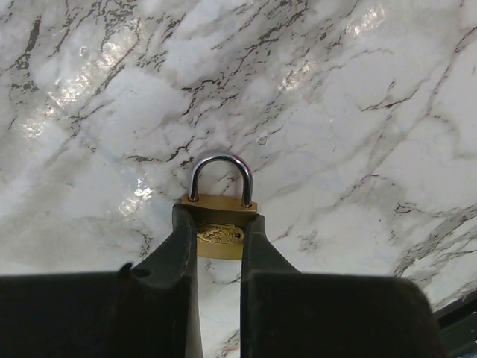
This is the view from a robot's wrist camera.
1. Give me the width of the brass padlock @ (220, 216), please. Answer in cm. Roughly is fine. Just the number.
4
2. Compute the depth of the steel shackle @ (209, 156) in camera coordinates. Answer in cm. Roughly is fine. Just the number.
14
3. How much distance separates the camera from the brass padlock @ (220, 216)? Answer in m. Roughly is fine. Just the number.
0.15
